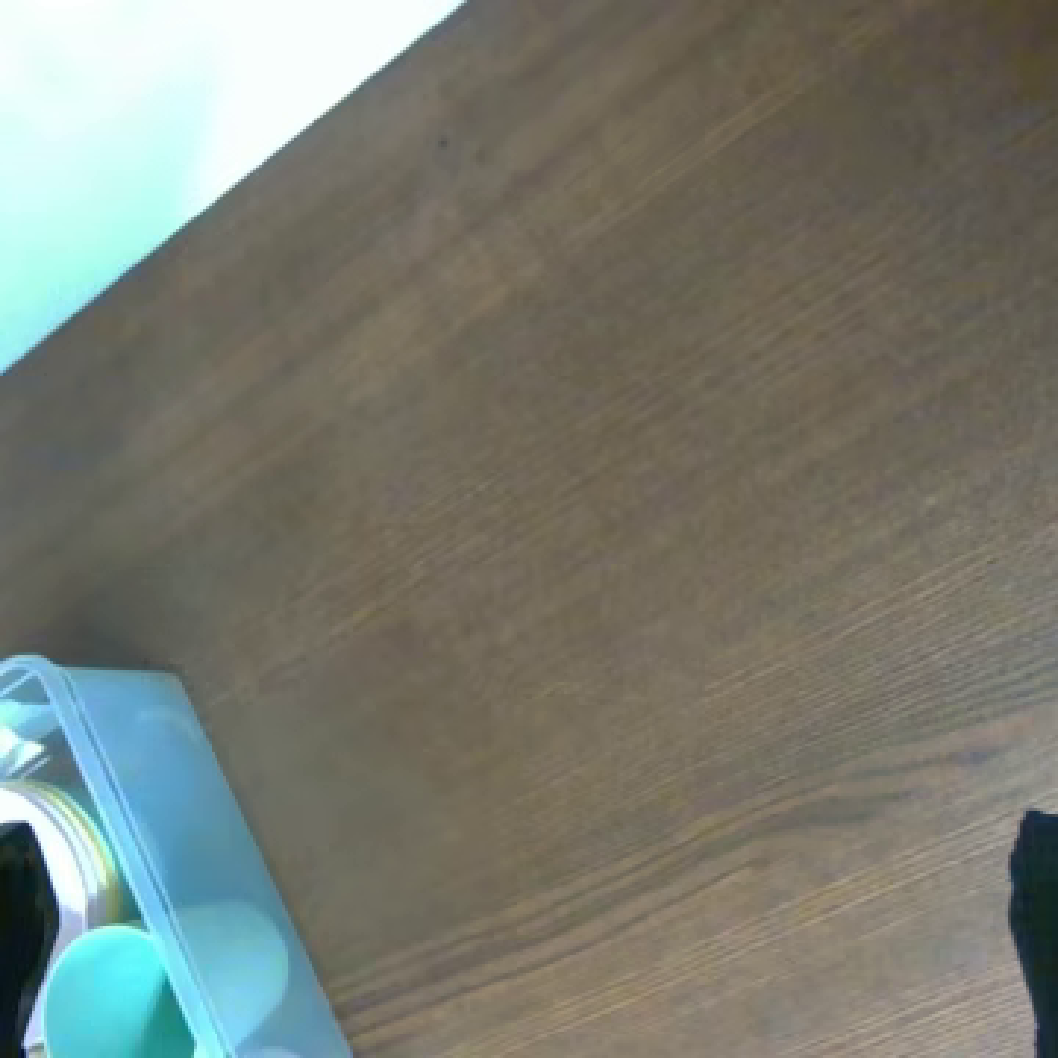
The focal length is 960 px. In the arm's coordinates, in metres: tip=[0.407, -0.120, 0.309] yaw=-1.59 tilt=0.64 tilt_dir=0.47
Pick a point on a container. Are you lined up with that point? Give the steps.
Container: pixel (83, 730)
Going straight down, the gripper lands at: (767, 704)
Offset right in the picture ≈ -0.270 m
Offset up in the picture ≈ -0.013 m
Picture right, in the arm's axes = (cos(yaw), sin(yaw)) = (cos(-1.59), sin(-1.59)) = (-0.019, -1.000)
Picture up, in the arm's axes = (-sin(yaw), cos(yaw)) = (1.000, -0.019)
Move = offset right · picture right + offset up · picture up = -0.270 · (-0.019, -1.000) + (-0.013) · (1.000, -0.019) = (-0.008, 0.270) m
New position = tip + move = (0.407, -0.120) + (-0.008, 0.270) = (0.399, 0.150) m
Length of the move = √((-0.008)² + 0.270²) = 0.270 m
Lined up (within 0.02 m)? 0.270 ≥ 0.02, so no
